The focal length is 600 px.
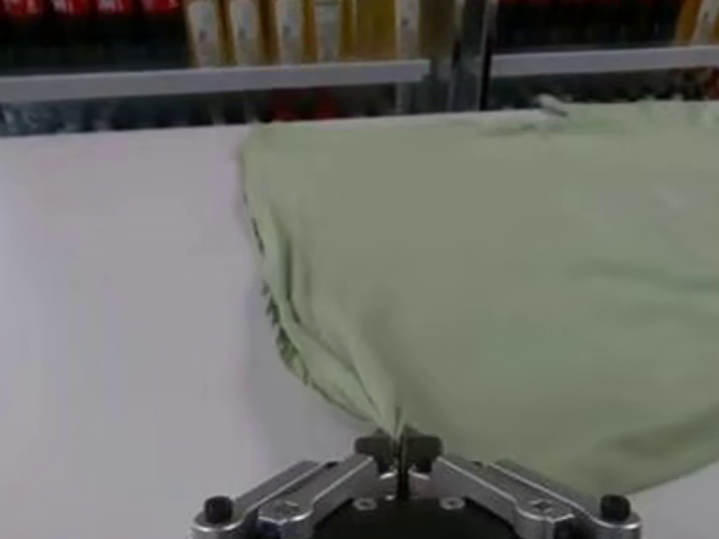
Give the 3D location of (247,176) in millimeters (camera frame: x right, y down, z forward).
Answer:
(-91, -75, 493)

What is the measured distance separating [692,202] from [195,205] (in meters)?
0.386

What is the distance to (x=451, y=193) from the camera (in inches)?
18.64

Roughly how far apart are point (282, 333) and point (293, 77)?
849 millimetres

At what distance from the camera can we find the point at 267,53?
108.8 centimetres

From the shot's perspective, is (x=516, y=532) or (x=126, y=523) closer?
(x=516, y=532)

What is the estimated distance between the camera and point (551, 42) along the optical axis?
1180 mm

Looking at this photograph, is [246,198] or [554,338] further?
[246,198]

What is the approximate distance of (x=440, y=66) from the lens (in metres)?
1.092

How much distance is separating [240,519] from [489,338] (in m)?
0.194

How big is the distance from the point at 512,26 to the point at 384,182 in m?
0.810

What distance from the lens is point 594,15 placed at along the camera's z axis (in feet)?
3.820

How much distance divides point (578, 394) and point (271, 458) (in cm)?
14.9

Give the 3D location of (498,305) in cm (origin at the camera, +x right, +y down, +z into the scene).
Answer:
(8.1, 2.1, 34.7)

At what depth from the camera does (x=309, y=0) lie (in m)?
1.060

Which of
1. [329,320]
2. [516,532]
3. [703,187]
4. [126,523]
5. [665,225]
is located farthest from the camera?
[703,187]

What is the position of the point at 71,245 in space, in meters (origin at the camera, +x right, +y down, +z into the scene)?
(-0.198, -0.016, 0.413)

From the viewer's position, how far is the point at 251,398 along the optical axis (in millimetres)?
291

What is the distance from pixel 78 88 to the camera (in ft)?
3.390

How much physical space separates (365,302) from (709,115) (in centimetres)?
48.3

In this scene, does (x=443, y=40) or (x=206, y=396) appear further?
(x=443, y=40)

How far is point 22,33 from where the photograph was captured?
998 millimetres

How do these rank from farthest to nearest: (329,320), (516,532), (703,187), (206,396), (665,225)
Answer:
(703,187) > (665,225) > (329,320) > (206,396) > (516,532)
